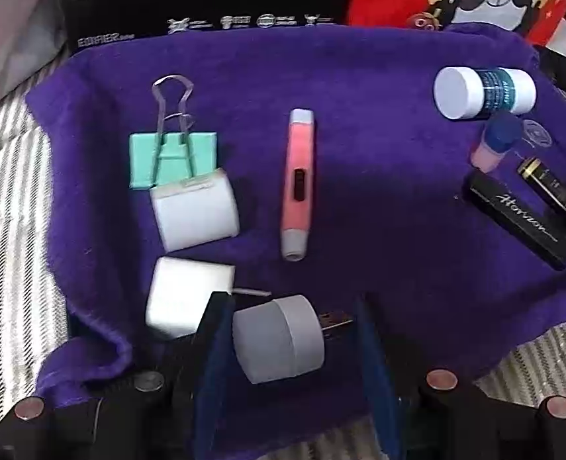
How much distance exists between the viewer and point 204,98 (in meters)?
0.223

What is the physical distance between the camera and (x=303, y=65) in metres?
0.237

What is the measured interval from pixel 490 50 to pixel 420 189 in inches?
6.06

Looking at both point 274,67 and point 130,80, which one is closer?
point 130,80

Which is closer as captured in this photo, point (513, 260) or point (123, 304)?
point (123, 304)

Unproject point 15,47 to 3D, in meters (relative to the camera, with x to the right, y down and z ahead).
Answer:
(-0.174, -0.113, 0.200)

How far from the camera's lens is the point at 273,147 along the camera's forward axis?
0.705 ft

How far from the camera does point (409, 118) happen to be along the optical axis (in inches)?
9.66

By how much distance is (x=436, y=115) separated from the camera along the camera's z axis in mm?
251

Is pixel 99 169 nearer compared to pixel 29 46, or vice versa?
pixel 99 169

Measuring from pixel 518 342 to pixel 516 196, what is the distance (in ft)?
0.283

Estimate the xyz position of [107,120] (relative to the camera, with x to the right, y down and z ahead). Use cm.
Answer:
(-8.9, -5.4, 18.7)

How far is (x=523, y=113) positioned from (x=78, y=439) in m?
0.318

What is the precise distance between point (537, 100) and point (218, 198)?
260 mm

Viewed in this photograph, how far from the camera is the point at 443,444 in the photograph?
0.064m

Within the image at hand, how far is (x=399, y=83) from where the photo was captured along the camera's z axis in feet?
0.846

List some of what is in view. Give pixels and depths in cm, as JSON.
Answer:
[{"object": "white charger", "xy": [187, 292], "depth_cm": 14.0}, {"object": "green binder clip", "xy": [171, 158], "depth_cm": 18.6}, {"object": "grey USB plug", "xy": [276, 339], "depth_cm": 10.9}, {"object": "pink pen", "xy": [300, 180], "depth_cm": 18.5}, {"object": "white tape roll", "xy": [193, 214], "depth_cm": 15.9}]

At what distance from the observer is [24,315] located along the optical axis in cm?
15.4
